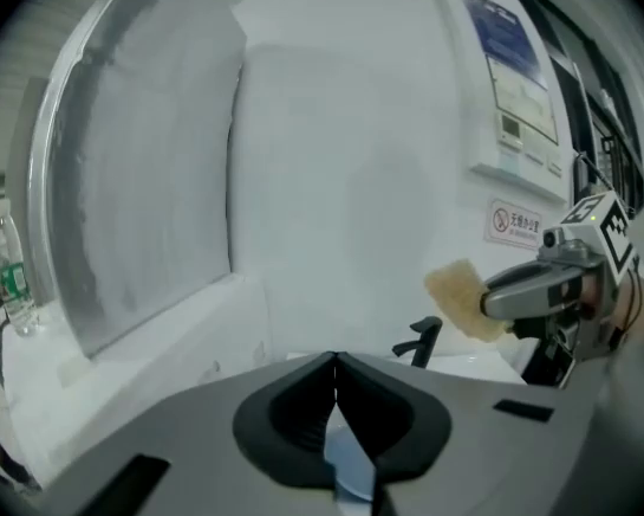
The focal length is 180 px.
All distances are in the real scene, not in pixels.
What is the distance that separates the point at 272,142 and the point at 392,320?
53.8 centimetres

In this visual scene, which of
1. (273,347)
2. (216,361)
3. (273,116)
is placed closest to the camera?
(216,361)

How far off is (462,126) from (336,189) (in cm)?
37.8

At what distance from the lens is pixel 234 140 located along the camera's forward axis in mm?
384

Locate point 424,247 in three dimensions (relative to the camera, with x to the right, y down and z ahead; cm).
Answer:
(24.9, -2.6, 39.6)

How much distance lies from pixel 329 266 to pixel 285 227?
0.140 m

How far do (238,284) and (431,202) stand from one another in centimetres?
48.7

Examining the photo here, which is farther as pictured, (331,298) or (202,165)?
(331,298)

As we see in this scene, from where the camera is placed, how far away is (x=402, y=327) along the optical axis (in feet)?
1.425

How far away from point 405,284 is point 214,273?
457mm

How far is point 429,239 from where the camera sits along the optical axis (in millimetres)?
391

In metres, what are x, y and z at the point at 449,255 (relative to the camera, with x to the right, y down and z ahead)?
(0.322, -0.010, 0.392)

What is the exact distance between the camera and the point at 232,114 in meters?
0.369

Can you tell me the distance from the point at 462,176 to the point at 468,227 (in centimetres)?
12.9

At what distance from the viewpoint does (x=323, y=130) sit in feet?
1.200

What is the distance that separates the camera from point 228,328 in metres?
0.291

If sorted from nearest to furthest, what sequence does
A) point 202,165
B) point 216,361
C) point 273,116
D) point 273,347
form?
point 216,361 < point 202,165 < point 273,116 < point 273,347

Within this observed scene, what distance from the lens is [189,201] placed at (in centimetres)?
28.6

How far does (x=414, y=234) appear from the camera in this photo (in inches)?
15.47

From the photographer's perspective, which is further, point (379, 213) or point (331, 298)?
point (331, 298)

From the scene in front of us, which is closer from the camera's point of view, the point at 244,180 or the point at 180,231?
the point at 180,231

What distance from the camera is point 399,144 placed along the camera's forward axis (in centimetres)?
35.6

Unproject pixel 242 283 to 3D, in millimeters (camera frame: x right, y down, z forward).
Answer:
(-181, 57, 387)
